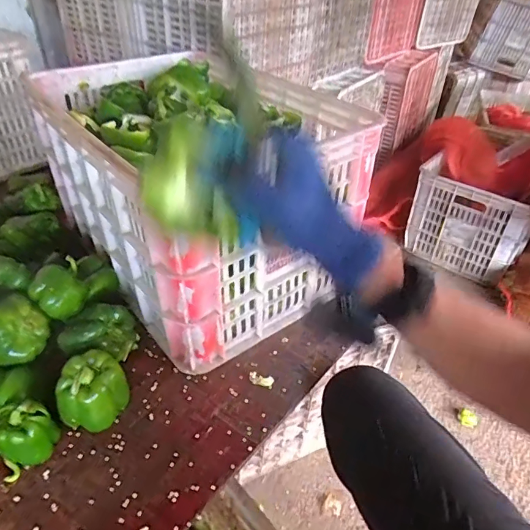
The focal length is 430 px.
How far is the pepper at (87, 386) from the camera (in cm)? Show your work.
Endpoints: (92, 349), (92, 433)
Actual span ≈ 10.3 cm
Span in the image = 433 - 349 = 84 px
Depth = focal length * actual span / span in the image = 430 * 10.3 / 84 = 52.7 cm
